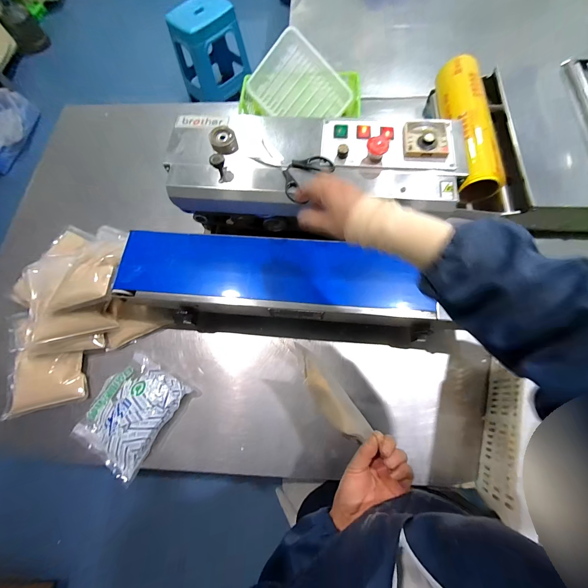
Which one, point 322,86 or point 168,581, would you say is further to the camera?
point 168,581

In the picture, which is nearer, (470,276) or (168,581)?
(470,276)

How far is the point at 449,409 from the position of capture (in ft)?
1.830

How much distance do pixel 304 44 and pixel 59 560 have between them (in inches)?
78.85

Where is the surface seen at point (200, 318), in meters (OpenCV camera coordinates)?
(-0.222, 0.058, 0.628)

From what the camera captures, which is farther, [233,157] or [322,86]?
[322,86]

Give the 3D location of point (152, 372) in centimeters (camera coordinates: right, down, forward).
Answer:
(-31.6, 17.5, 59.4)

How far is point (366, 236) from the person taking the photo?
0.296 m

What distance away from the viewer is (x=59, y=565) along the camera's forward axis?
103.6cm

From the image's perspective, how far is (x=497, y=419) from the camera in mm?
502

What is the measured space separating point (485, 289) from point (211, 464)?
600 millimetres

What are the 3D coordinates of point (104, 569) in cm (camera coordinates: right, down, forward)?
(-79.0, 114.6, 110.3)

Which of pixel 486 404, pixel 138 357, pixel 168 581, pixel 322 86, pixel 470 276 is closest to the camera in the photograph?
pixel 470 276

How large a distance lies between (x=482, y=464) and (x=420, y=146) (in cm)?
60.0

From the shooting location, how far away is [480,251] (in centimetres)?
24.3

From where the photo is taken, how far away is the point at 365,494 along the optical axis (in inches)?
13.29

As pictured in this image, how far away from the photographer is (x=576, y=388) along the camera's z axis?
21.1 centimetres

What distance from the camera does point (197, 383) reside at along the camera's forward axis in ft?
1.990

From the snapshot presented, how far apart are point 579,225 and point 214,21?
1849 mm

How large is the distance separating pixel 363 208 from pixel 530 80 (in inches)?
33.08

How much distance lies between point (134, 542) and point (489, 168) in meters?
1.906

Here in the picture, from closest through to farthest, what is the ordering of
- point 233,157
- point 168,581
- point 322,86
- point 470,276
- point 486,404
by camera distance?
point 470,276
point 233,157
point 486,404
point 322,86
point 168,581

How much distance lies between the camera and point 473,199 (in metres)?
0.708
